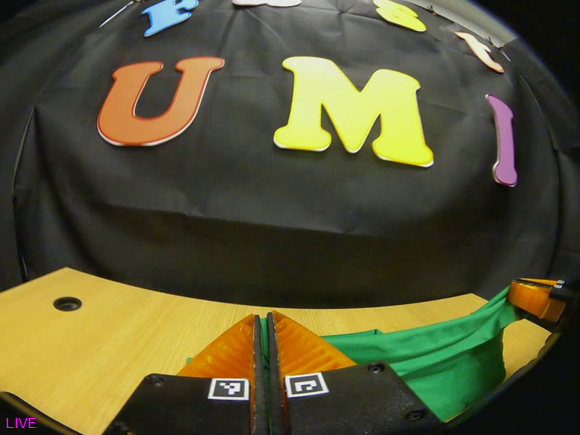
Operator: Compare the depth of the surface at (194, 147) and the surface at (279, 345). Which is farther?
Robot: The surface at (194, 147).
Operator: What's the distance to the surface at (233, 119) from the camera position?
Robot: 32.6 centimetres.
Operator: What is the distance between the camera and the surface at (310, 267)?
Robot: 36.5 centimetres.
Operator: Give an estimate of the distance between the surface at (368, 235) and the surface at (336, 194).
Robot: 10.7 centimetres.
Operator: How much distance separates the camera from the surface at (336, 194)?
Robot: 35.0 centimetres.
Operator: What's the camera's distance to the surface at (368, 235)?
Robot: 37.2 centimetres.
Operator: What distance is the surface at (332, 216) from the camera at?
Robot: 35.6 centimetres.
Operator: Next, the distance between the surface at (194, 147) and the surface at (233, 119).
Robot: 8.8 centimetres.
